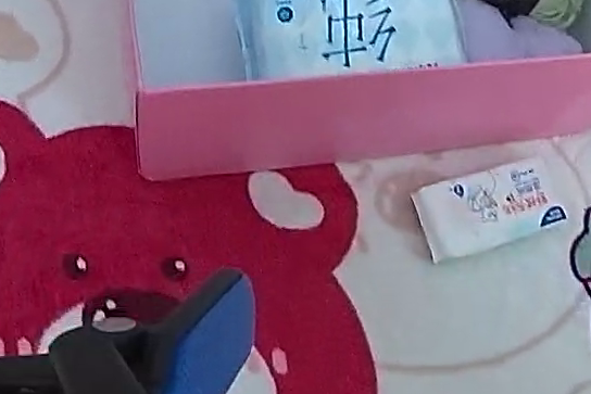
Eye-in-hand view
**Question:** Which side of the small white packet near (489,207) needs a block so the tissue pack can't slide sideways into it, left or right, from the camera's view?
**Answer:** left

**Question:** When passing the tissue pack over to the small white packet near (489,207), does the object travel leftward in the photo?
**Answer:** no

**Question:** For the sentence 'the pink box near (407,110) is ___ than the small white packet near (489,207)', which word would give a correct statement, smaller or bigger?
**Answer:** bigger

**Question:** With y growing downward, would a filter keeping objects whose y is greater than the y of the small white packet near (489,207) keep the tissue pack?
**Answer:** no

